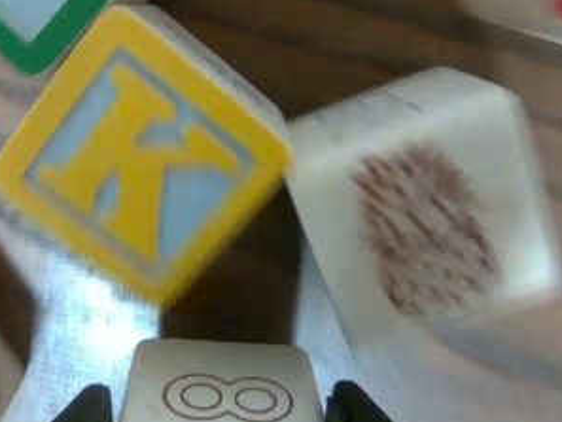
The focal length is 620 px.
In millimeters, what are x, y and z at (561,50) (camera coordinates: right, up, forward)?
(46, 27, 108)

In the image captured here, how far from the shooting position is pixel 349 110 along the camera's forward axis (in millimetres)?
100

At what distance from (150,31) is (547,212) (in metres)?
0.081

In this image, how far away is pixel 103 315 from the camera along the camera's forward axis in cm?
11.8

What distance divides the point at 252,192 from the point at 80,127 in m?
0.024

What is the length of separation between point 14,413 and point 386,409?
0.254 feet

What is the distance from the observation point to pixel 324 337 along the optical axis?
123mm

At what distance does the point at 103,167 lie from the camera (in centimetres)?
7.7

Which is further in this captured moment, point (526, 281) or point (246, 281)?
point (246, 281)

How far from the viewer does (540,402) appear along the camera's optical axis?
0.131 m

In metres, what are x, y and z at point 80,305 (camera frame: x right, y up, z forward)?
(-0.039, -0.019, 0.117)

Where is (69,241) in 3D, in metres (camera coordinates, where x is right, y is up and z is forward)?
(-0.029, -0.004, 0.080)

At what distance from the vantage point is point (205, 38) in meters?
0.103

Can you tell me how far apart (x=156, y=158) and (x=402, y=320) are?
0.041 meters

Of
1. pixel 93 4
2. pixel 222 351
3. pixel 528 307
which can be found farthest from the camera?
pixel 528 307

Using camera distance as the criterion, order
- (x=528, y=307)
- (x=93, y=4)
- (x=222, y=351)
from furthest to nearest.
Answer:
(x=528, y=307) → (x=222, y=351) → (x=93, y=4)

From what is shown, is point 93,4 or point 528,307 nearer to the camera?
point 93,4

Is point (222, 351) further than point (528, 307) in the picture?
No

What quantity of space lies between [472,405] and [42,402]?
0.289 ft

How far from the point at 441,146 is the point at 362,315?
0.082ft

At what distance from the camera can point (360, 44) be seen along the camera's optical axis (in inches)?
4.13

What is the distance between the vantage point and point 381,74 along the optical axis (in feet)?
0.351

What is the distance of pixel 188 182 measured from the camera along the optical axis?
0.259ft
